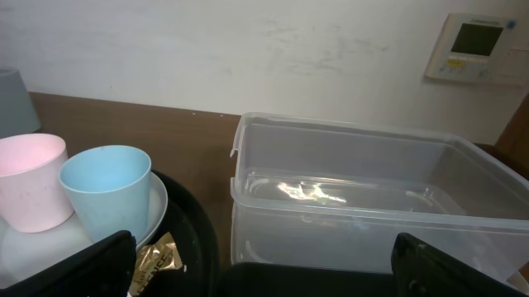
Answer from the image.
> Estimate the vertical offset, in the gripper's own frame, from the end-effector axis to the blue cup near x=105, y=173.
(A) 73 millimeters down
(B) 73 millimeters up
A
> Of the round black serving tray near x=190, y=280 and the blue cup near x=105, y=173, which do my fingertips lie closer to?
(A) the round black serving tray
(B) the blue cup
A
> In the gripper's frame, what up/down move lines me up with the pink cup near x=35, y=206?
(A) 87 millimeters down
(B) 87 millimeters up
A
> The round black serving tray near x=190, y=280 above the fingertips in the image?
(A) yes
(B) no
B
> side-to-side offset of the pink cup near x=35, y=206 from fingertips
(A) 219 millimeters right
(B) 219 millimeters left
B
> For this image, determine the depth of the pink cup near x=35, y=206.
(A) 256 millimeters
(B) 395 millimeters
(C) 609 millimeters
A
